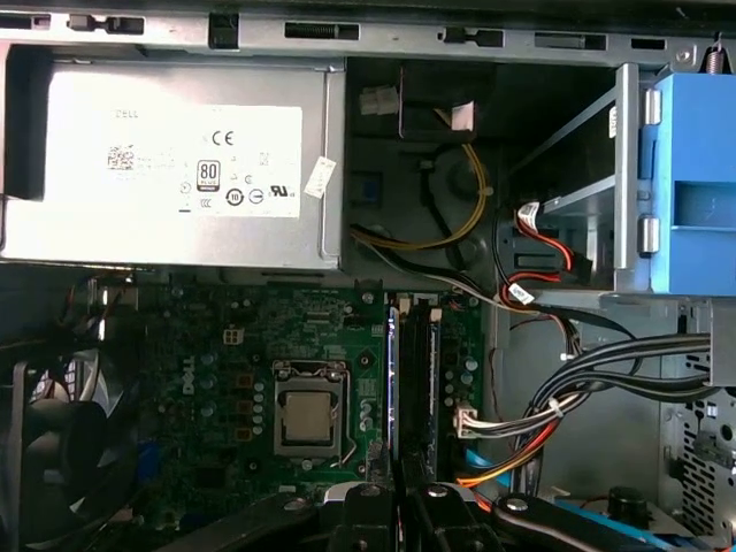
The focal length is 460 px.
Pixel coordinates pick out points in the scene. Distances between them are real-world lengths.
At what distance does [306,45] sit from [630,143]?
12.5 centimetres

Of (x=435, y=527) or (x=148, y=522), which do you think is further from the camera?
(x=148, y=522)

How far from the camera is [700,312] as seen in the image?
1.014ft

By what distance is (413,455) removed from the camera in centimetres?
13.2

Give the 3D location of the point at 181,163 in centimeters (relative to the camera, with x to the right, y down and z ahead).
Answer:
(-7.1, -4.5, 17.4)

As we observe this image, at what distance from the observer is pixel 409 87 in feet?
0.577

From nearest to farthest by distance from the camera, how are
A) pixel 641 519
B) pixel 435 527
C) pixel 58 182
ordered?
pixel 435 527
pixel 58 182
pixel 641 519

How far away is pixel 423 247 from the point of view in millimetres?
292

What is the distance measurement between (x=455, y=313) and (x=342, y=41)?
0.199m

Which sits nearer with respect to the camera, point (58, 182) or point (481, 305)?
point (58, 182)

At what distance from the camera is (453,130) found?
180 millimetres

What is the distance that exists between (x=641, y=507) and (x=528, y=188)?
0.221 m

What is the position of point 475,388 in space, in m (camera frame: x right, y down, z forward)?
(0.075, 0.073, 0.312)

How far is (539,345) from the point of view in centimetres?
33.1

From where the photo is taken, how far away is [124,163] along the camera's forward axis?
0.569ft

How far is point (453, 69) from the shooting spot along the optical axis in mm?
173

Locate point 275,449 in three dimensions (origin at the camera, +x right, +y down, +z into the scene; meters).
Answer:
(-0.062, 0.113, 0.308)

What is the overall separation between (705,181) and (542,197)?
9.7cm

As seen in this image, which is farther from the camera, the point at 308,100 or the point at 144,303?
the point at 144,303

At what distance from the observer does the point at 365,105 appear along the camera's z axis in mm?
237

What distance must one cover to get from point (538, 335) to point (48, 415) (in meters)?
0.297

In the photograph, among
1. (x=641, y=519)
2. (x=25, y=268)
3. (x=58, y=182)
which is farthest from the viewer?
(x=641, y=519)

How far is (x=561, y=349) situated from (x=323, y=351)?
172mm
